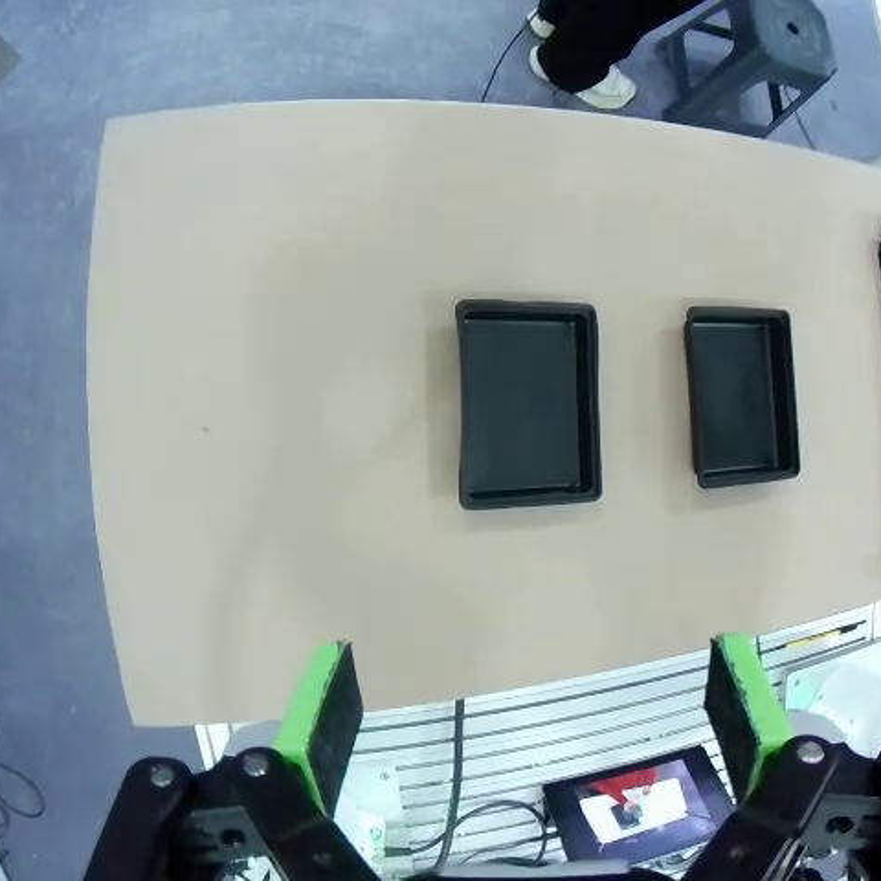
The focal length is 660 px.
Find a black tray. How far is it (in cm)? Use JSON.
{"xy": [529, 450], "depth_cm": 64.1}
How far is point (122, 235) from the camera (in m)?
0.515
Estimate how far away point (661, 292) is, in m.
0.681
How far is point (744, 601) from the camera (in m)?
0.726
